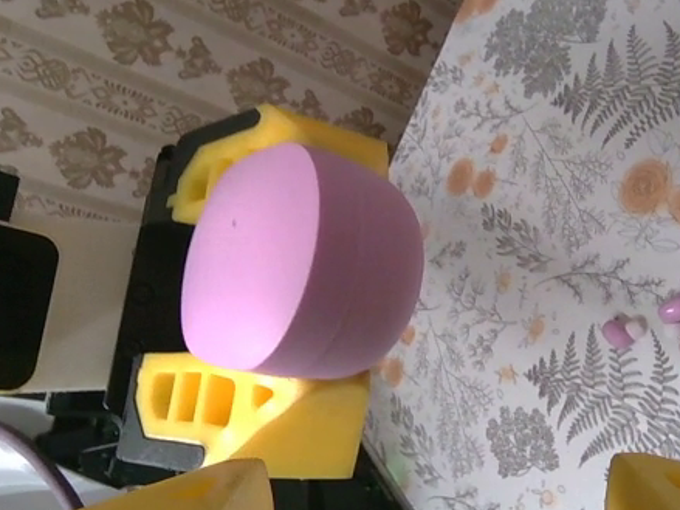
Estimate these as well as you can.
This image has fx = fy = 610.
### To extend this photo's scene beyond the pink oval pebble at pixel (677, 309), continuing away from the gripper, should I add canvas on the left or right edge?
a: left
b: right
b: right

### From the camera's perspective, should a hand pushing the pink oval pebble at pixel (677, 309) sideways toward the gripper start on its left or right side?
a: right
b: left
a: right

